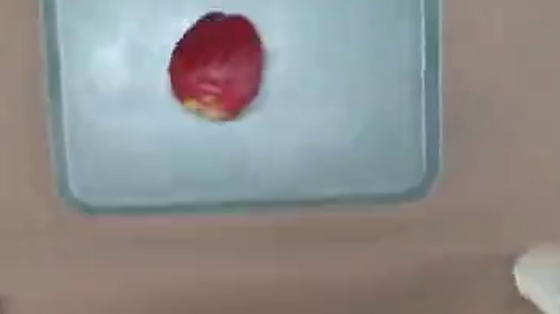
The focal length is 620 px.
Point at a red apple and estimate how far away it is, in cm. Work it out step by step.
Pixel: (216, 69)
Endpoints: (216, 13), (216, 120)
Span in the image = 120 - 13 = 107 px
True span: about 8.8 cm
Depth = focal length * true span / span in the image = 620 * 8.8 / 107 = 51.0 cm
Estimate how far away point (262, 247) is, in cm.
57.6
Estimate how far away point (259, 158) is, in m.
0.564
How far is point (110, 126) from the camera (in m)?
0.566
